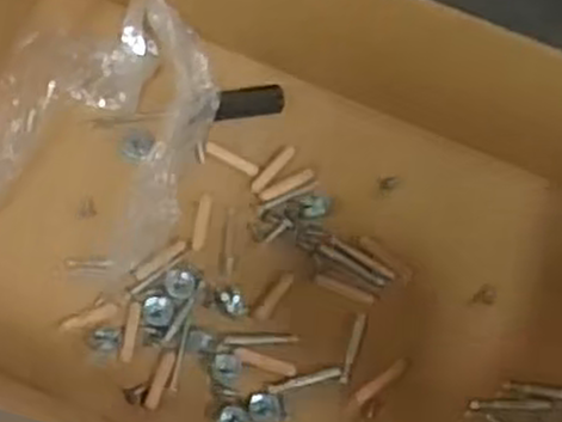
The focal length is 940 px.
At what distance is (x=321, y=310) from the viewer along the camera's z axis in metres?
0.467

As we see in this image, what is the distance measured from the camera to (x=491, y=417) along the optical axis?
0.475 m

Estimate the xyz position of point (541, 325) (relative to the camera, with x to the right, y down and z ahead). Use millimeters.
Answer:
(120, 53, 491)

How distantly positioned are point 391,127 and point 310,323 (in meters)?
0.110

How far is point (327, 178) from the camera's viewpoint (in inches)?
19.04

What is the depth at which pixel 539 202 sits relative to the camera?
0.507 metres

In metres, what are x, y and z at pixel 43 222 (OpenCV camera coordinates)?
(-0.115, 0.006, 0.448)

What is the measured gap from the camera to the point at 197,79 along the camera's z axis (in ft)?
1.503

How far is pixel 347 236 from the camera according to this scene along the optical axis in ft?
1.580

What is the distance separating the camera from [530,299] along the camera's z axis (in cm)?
49.3

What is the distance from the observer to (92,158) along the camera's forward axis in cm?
45.8

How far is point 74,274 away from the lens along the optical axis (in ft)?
1.458

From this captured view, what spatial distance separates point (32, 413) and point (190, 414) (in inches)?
2.87

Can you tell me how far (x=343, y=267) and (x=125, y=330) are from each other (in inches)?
4.32

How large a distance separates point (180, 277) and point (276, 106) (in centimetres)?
9.6

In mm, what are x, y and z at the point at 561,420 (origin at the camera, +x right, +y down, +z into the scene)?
(123, 94, 476)
